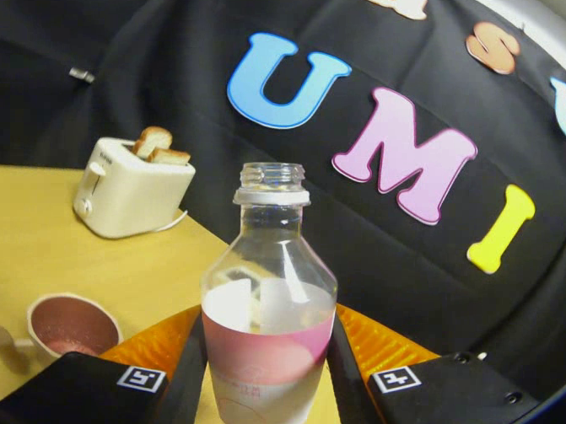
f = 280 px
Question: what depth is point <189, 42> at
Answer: ~72.0 centimetres.

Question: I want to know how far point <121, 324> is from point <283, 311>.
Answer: ~28.8 centimetres.

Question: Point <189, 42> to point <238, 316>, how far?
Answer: ~97.5 centimetres.

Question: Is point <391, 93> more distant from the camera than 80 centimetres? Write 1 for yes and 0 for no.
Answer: 0

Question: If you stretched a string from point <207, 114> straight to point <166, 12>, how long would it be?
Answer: ~59.7 centimetres.

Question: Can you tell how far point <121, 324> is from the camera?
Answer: ~27.4 centimetres.

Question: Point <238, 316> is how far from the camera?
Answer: ~10.1 centimetres.

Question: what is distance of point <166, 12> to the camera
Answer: ~71.7 centimetres.

